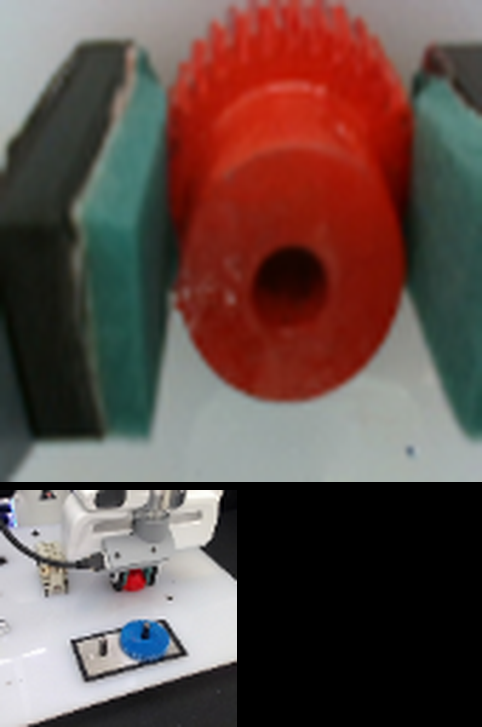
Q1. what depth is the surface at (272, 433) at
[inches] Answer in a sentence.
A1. The range from the camera to the surface at (272, 433) is 10.2 inches.

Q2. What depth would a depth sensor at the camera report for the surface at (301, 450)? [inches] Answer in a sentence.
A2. The z-distance from the camera to the surface at (301, 450) is 10.4 inches.

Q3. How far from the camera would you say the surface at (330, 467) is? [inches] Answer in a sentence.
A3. The surface at (330, 467) appears at a camera distance of 10.6 inches.

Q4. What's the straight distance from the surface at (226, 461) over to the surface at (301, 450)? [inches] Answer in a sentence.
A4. distance from the surface at (226, 461) to the surface at (301, 450) is roughly 2.0 inches

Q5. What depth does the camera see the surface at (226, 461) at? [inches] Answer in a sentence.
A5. The estimated depth of the surface at (226, 461) from the camera is 10.5 inches.

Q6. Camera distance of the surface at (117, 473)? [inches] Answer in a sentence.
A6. The range from the camera to the surface at (117, 473) is 10.5 inches.

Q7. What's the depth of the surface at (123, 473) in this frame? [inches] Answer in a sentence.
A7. The surface at (123, 473) lies at roughly 10.5 inches from the camera.

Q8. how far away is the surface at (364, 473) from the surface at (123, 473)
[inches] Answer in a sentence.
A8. The actual distance between the surface at (123, 473) and the surface at (364, 473) is close to 6.5 inches.

